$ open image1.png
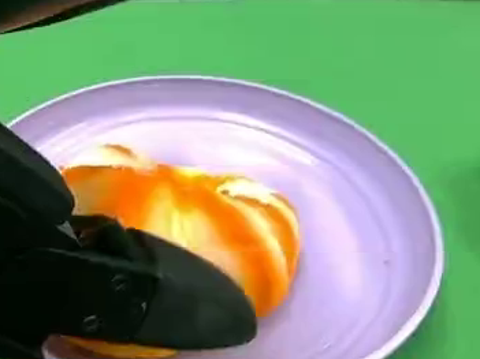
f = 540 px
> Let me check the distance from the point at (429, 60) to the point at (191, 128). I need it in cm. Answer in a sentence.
I get 22.5 cm.
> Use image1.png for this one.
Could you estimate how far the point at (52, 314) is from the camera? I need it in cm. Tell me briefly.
Maybe 11.5 cm.
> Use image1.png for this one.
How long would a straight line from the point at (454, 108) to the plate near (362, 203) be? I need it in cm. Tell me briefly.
Estimated: 14.3 cm.
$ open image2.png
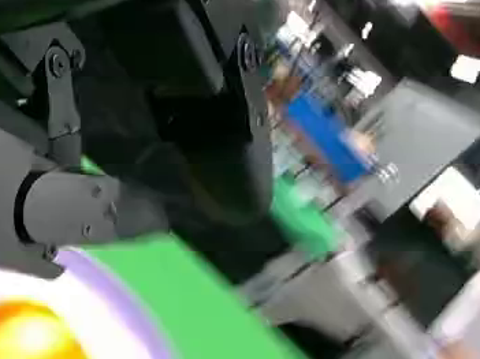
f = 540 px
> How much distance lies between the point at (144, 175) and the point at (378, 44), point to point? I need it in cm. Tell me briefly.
541.7 cm or so.
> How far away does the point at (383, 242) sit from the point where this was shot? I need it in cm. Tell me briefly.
150.9 cm.
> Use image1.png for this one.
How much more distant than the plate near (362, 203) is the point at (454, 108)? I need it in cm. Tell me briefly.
Around 10.1 cm, I think.
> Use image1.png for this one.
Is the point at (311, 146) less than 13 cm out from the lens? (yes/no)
no
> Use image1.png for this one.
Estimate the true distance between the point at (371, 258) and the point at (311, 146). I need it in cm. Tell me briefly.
About 7.8 cm, straight-line.
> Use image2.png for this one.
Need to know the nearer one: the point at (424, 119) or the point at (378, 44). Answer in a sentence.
That's the point at (424, 119).
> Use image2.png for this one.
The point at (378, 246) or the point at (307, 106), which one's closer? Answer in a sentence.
The point at (307, 106) sits closer.
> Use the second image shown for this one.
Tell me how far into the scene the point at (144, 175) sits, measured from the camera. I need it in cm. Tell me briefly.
Roughly 107.1 cm.
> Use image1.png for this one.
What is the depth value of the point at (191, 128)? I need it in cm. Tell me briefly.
29.7 cm.
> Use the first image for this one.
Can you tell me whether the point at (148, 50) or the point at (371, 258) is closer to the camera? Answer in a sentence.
That would be the point at (371, 258).
